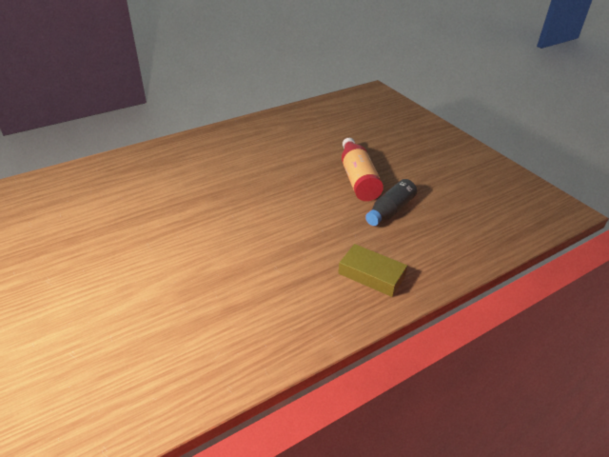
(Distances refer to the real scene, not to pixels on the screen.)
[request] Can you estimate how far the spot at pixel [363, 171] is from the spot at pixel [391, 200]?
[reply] 10 centimetres
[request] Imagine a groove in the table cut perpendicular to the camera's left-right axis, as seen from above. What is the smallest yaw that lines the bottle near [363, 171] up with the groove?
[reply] 11 degrees
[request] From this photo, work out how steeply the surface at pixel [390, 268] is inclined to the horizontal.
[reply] 0 degrees
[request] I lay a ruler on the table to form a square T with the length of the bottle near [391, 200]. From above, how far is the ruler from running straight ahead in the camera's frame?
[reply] 51 degrees
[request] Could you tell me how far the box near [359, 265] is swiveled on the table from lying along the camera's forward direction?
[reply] 60 degrees
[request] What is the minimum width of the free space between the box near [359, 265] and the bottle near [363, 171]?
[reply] 17 centimetres
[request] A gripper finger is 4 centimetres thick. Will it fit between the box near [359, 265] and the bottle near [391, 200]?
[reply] Yes
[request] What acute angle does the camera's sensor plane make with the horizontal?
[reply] 50 degrees
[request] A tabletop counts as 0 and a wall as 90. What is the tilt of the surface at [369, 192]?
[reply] 90 degrees
